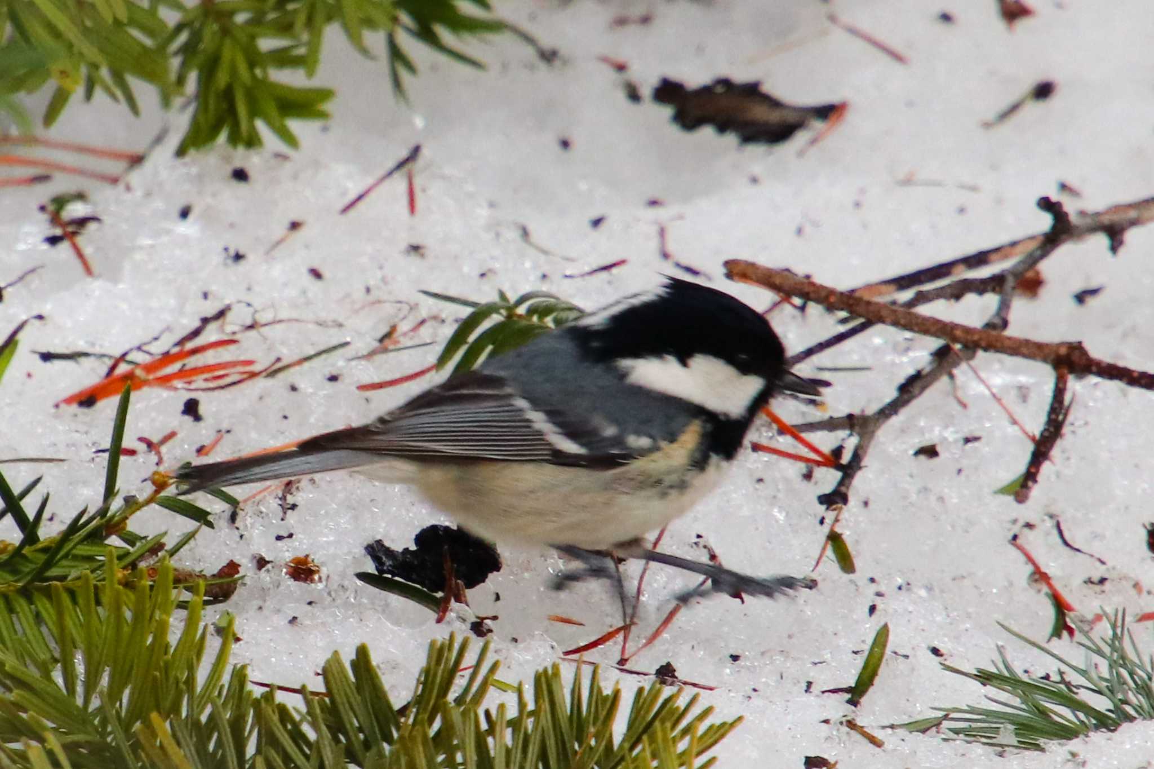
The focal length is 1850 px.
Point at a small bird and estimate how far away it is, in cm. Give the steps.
Location: (573, 431)
Opposite edges: (186, 491), (813, 389)
Size in pixels = sqrt((813 - 186)**2 + (491 - 389)**2) = 635 px
Actual size ~ 10.5 cm
Depth = focal length * actual size / size in pixels = 1850 * 10.5 / 635 = 30.6 cm
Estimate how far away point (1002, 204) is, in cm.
38.4
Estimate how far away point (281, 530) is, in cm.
29.8
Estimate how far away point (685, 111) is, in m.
0.410
